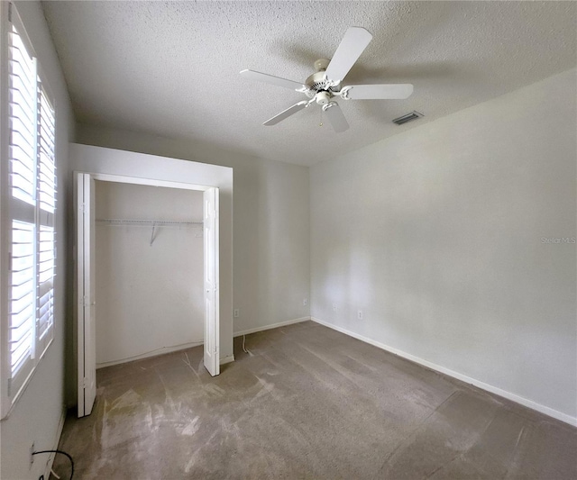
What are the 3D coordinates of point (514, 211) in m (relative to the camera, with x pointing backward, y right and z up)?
(-2.17, 1.99, 0.25)

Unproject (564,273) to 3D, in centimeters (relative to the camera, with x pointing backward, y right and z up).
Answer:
(-193, 217, -26)

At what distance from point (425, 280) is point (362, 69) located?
2230 millimetres

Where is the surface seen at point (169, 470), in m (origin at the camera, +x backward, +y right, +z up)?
(-1.54, -0.74, -1.45)

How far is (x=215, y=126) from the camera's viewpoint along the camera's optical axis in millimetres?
2805

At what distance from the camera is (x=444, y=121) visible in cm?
263

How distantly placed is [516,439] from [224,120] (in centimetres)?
371

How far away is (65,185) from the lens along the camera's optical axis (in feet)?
6.45

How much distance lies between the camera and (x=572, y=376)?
191 cm

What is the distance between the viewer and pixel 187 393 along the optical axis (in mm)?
2299

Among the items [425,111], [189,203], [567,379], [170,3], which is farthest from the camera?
[189,203]

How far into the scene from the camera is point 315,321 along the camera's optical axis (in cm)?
427

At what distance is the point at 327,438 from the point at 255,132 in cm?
306

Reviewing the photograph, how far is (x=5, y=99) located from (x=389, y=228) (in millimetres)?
3272

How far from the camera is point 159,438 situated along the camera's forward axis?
179 centimetres

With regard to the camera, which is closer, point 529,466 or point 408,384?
point 529,466

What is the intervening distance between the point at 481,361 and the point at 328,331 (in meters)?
1.92

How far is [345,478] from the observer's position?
1.50m

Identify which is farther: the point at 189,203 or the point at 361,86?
the point at 189,203

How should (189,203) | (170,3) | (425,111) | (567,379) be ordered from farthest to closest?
(189,203)
(425,111)
(567,379)
(170,3)

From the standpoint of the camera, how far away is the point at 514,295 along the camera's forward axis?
2.18 m

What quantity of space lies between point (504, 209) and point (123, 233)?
3.91 meters

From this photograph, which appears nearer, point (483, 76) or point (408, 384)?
point (483, 76)
